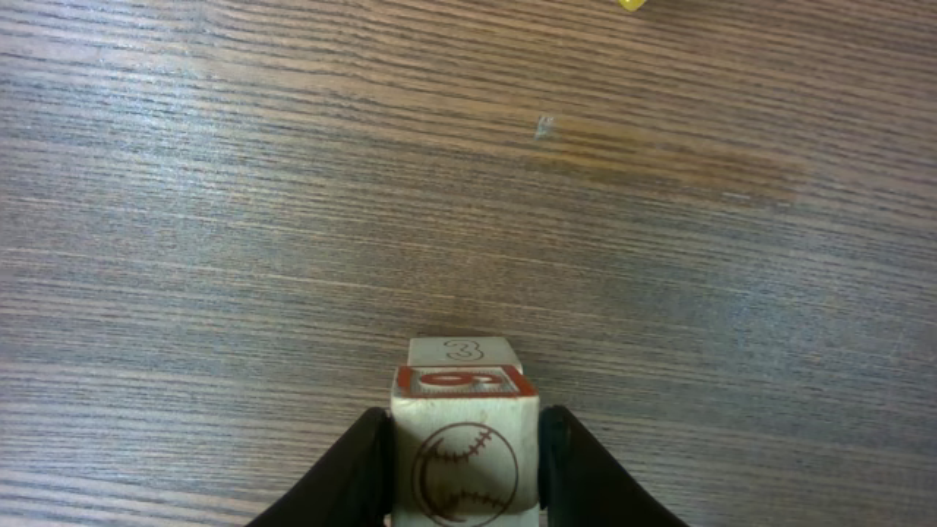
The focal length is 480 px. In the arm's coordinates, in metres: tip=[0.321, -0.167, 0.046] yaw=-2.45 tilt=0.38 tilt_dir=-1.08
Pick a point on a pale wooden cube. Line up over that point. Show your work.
Pale wooden cube: pixel (463, 409)
Going straight down, the gripper lands at: (464, 432)
Offset right in the image ≈ -0.001 m
Offset up in the image ≈ 0.006 m
Image right, in the arm's axes = (cos(yaw), sin(yaw)) = (cos(-2.45), sin(-2.45)) = (-0.770, -0.638)
Image up, in the arm's axes = (-sin(yaw), cos(yaw)) = (0.638, -0.770)
Move = offset right × image right + offset up × image up = -0.001 × (-0.770, -0.638) + 0.006 × (0.638, -0.770) = (0.005, -0.004) m
Target = tip + move = (0.321, -0.167) + (0.005, -0.004) = (0.326, -0.171) m
Distance to move = √(0.005² + (-0.004)²) = 0.006 m
Already lined up (within 0.02 m)? 0.006 < 0.02, so yes
